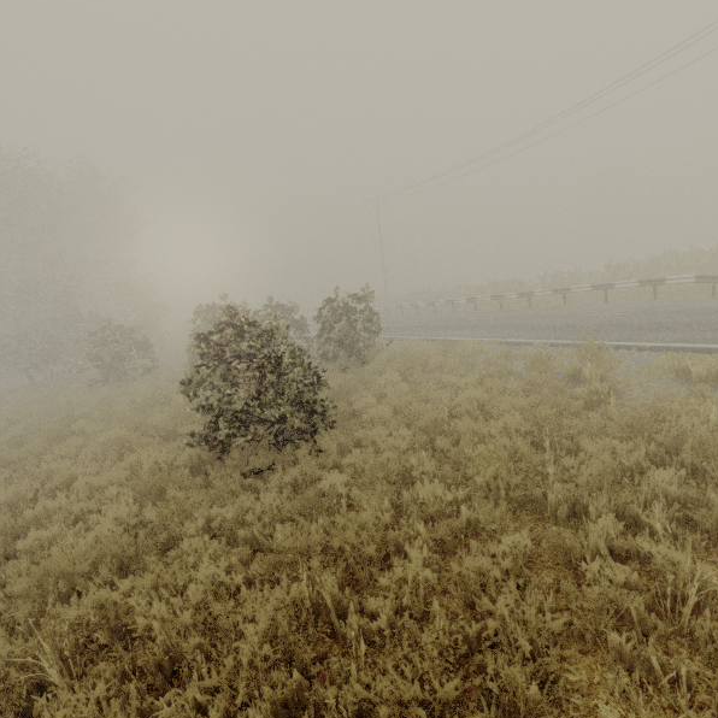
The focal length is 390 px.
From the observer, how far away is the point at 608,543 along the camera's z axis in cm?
367

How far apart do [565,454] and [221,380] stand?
20.9 ft

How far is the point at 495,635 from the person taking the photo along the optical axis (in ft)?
10.2

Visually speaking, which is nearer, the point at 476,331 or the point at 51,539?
the point at 51,539

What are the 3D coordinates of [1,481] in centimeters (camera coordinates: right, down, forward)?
(-739, 254, 812)

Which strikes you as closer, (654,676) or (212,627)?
(654,676)

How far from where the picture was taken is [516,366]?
34.1 ft

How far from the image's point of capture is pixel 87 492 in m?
7.07

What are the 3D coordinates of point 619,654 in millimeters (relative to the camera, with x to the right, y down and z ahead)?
(1886, 2137, 2751)

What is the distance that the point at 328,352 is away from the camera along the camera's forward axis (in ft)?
49.2

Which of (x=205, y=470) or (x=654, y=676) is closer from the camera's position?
(x=654, y=676)

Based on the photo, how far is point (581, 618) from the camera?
3.04 metres

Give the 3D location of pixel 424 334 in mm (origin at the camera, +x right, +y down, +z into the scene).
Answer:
(3132, -1159, 18216)

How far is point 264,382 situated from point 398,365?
6131 millimetres

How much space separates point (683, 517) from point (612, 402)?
2.71m

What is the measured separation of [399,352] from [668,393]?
10.0 m

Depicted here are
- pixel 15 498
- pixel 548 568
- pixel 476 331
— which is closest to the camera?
pixel 548 568

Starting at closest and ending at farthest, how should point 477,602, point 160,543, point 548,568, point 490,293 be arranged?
point 477,602
point 548,568
point 160,543
point 490,293

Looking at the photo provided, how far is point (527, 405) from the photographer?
7.18 metres

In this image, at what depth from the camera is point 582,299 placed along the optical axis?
2097 centimetres

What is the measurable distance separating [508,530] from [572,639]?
1.04 meters
